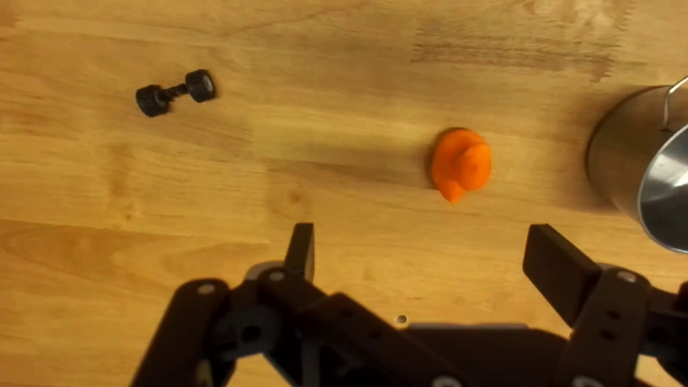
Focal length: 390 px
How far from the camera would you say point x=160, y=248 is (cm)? 34.1
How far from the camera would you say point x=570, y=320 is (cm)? 12.9
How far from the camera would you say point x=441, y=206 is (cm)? 31.6
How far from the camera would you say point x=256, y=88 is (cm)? 28.4
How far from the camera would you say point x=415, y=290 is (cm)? 35.1
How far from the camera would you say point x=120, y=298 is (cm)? 36.6
